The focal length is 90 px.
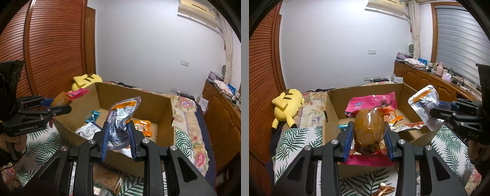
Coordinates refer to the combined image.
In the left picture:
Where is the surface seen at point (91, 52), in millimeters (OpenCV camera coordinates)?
(-590, -1058, 1831)

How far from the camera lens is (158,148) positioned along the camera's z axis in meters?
0.069

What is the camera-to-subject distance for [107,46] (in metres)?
1.790

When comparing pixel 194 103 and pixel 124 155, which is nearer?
pixel 124 155

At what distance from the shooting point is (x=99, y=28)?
1.611 m

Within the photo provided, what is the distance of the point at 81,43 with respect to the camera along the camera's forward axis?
90.1 cm

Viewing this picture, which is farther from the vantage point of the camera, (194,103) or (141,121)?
(194,103)

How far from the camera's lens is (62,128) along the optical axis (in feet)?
0.602

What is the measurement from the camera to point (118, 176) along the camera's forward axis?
0.543 feet

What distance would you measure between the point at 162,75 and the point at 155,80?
0.177 meters

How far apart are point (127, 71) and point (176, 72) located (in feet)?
3.403

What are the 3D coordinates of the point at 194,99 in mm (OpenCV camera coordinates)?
(1547, -11, 1415)

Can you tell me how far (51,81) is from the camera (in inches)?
27.80

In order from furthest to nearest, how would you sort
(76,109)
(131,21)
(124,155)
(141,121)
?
(131,21)
(141,121)
(76,109)
(124,155)

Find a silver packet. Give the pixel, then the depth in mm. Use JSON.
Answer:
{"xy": [120, 119], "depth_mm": 128}

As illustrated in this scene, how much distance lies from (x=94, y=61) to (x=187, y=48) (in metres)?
2.048

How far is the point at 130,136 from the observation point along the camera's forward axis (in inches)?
3.75

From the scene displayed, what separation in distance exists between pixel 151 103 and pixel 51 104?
11.89 inches
